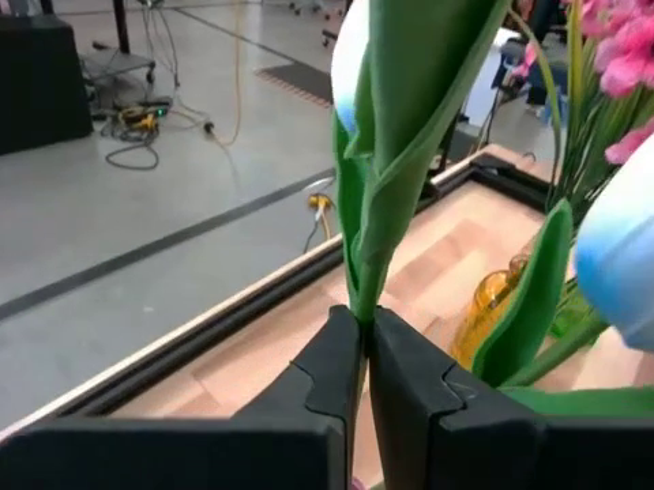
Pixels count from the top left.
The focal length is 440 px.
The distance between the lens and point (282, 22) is 487.3 cm.
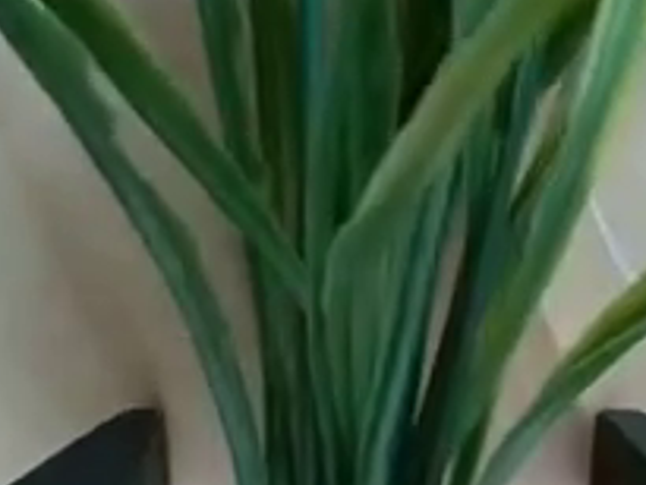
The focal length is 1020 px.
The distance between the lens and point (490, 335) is 10.1 cm.
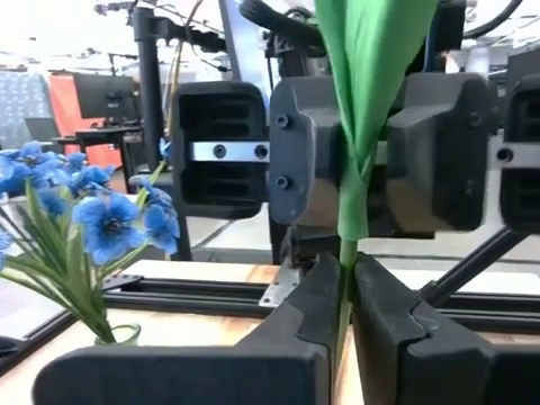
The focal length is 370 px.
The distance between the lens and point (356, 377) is 40.6 cm.
